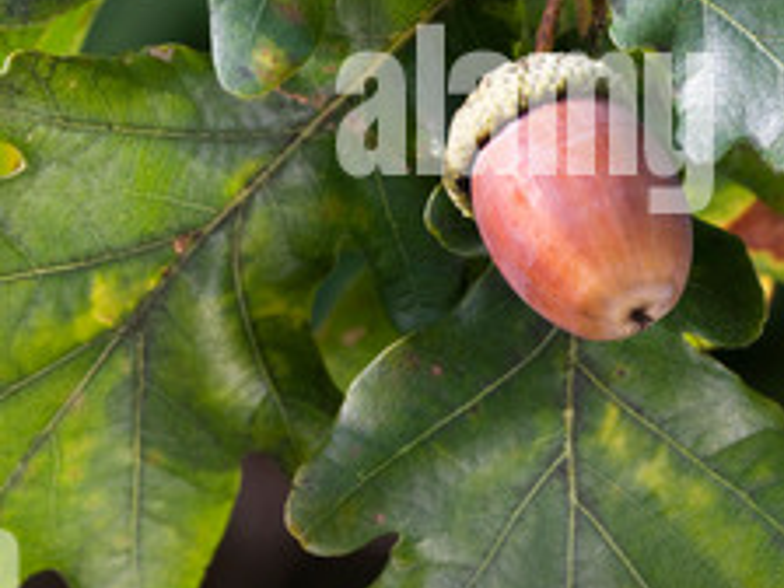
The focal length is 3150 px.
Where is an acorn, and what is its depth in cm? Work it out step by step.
Position in the image: (572, 194)
Edge pixels: (498, 71), (649, 323)
Apparent size = √((649 - 498)² + (323 - 71)²) = 294 px
Actual size ≈ 2.4 cm
Distance from the camera = focal length × actual size / apparent size = 3150 × 2.4 / 294 = 25.7 cm
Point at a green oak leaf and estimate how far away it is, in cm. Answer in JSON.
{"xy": [575, 558], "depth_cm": 29.4}
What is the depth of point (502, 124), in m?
0.268
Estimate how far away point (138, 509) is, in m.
0.299
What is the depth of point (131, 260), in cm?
29.3
